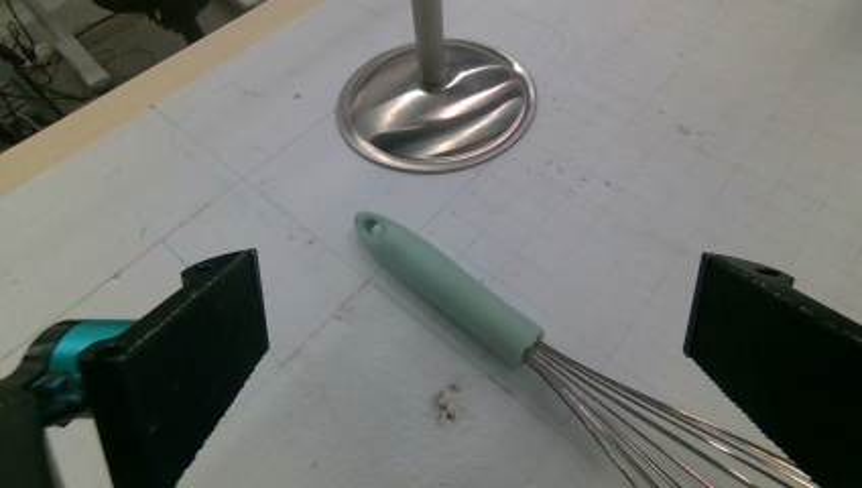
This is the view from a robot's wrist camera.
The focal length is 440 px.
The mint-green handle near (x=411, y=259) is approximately 22 millimetres in width.
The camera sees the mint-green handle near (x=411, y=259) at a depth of 233 millimetres.
